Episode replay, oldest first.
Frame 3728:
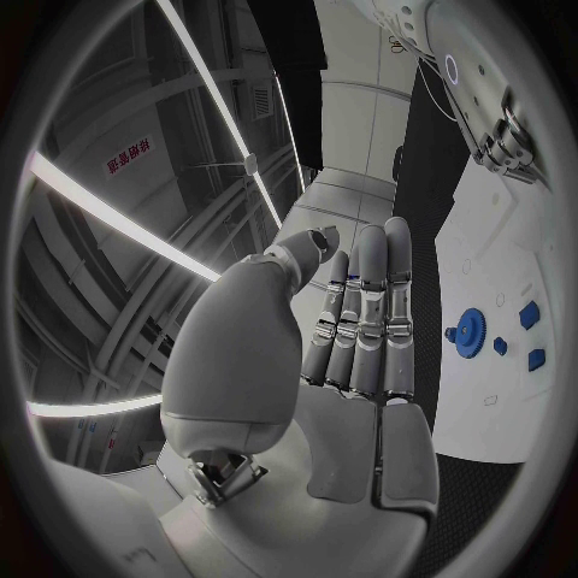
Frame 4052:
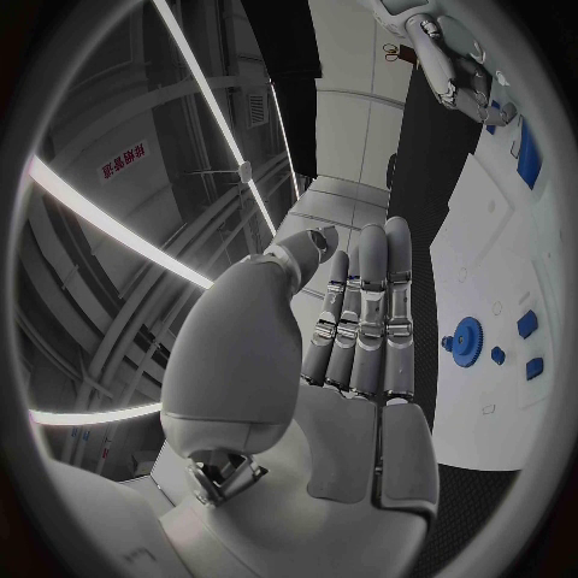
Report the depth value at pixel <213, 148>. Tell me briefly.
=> The depth is 2.24 m.
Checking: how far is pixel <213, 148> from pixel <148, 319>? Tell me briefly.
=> That's roughly 2.35 m.
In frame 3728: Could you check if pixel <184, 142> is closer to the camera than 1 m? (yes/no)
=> no
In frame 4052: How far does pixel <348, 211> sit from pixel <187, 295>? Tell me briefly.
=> I'd say 2.10 m.
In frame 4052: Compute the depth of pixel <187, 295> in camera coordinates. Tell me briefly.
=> About 1.85 m.
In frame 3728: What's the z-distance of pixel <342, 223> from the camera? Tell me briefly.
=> Estimated at 1.58 m.
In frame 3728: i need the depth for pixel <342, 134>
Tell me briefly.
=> Maybe 1.36 m.
